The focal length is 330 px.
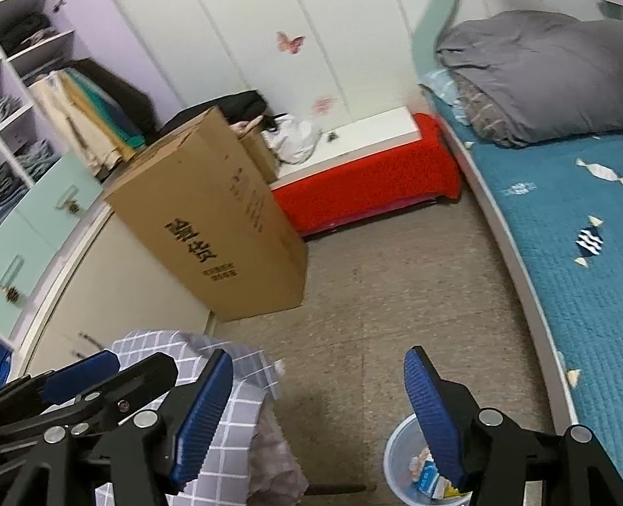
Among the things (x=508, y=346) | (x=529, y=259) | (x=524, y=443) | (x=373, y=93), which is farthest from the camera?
(x=373, y=93)

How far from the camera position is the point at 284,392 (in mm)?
1139

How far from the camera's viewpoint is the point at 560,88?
67.4 centimetres

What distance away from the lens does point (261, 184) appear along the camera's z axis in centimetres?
132.9

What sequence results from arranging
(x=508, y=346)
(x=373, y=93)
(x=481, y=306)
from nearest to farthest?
(x=508, y=346) → (x=481, y=306) → (x=373, y=93)

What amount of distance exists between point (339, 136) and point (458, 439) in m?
1.537

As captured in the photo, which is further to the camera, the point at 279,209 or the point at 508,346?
the point at 279,209

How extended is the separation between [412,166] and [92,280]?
4.244 ft

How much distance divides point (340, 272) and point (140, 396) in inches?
52.74

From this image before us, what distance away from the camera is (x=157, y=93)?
1.371 metres

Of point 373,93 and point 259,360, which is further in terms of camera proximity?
point 373,93

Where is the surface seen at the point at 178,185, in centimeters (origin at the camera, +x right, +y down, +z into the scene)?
(-43.0, -22.2, 99.8)

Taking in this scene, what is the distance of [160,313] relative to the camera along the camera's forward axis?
4.023ft

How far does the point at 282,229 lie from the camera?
1.412 metres

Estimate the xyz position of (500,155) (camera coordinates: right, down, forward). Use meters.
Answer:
(0.571, -0.304, 0.864)

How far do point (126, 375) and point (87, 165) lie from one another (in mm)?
1326

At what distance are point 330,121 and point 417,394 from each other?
1.615 meters

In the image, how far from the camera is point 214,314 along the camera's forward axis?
1.552 m

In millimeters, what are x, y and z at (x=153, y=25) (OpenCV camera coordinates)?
(-759, -1099, 1173)

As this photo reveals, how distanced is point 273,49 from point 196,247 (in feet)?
3.104

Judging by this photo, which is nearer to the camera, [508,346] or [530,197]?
[530,197]

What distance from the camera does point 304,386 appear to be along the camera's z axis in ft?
3.689

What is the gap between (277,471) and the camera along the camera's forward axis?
35.4 centimetres
